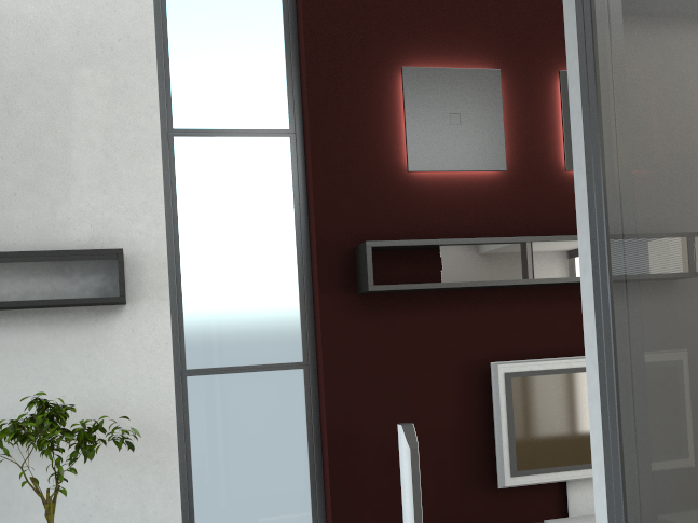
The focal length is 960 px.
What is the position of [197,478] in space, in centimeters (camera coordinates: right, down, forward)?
(-93, 135, 595)

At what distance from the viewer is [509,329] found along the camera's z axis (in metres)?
6.26

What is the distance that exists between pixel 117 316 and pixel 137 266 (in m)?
0.32

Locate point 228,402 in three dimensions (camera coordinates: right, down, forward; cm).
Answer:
(-76, 89, 604)

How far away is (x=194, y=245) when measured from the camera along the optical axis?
608 cm

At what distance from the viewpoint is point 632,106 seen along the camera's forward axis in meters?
1.59

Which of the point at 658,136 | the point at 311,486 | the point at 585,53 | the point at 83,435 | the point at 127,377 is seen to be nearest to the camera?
the point at 658,136

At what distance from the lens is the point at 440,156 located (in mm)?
6208

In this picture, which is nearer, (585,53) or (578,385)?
(585,53)

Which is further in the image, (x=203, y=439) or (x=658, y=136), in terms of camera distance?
(x=203, y=439)

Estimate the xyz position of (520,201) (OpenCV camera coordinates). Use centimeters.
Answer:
(115, -40, 636)

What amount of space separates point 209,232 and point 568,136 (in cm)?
246

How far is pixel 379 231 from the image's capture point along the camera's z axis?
6127 mm

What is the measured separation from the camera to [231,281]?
6110mm

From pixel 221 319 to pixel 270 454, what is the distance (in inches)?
35.7

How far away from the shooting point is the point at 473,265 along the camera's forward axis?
5.93 metres

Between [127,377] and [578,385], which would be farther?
[578,385]

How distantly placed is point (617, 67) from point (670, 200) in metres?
0.29

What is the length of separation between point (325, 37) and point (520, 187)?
159 cm

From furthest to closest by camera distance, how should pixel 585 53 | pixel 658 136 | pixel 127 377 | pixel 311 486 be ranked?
pixel 311 486 → pixel 127 377 → pixel 585 53 → pixel 658 136

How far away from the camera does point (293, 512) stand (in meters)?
6.06

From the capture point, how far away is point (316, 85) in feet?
20.1

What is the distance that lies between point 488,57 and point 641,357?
5072 millimetres
